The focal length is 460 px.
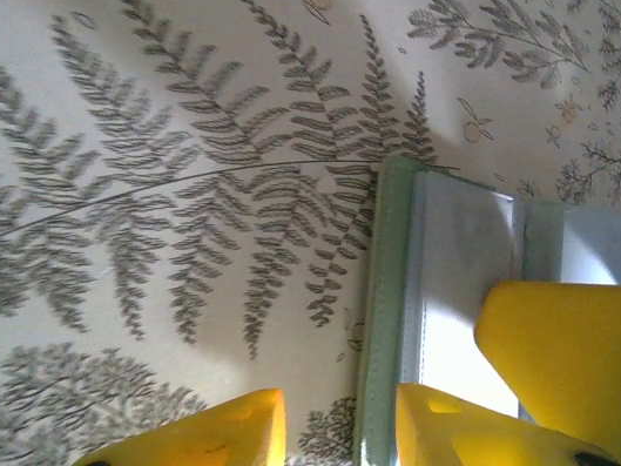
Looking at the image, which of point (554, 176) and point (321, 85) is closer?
point (321, 85)

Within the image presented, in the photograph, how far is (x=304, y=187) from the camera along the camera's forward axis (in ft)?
0.449

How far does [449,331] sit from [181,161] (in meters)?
0.098

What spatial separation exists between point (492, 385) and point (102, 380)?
122 mm

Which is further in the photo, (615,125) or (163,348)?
(615,125)

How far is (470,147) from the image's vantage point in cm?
17.0

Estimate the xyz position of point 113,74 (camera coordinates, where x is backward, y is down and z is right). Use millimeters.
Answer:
(-114, -39, -48)

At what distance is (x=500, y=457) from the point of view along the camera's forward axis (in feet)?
0.230

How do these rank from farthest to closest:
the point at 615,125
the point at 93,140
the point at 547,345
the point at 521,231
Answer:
the point at 615,125, the point at 521,231, the point at 93,140, the point at 547,345

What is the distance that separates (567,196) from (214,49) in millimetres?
160

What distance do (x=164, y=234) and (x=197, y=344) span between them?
0.030 metres

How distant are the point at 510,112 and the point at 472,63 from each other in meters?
0.026

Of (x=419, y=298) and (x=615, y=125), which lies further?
(x=615, y=125)

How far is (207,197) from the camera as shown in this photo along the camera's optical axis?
12.3 cm

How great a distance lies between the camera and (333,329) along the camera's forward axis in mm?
139

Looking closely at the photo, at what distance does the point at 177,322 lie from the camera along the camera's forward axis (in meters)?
0.118

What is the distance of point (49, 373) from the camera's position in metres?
0.105

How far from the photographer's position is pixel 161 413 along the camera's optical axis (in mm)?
115

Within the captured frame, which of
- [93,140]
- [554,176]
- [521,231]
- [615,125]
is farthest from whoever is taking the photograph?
[615,125]

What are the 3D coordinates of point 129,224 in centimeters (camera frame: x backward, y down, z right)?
(-11.4, -0.2, -4.4)

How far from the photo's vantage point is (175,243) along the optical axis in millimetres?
119

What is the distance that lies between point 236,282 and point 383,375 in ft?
0.176

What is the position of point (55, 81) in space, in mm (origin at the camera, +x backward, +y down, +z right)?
(-108, -35, -59)
